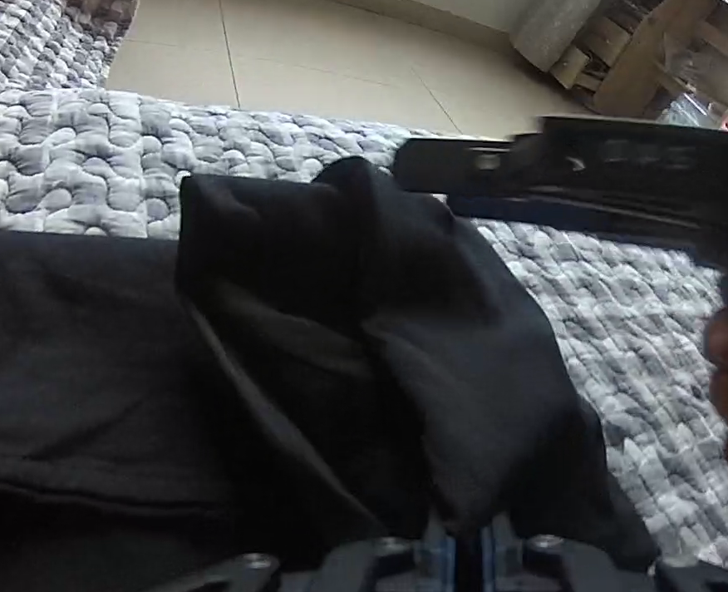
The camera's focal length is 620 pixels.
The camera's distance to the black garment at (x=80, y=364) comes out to 17.3 centimeters.
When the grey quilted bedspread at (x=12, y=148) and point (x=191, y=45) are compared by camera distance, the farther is point (x=191, y=45).
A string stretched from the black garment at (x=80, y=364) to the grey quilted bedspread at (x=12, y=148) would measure 14.5 centimeters.
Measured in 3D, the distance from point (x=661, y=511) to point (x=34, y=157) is 32.3 centimeters.
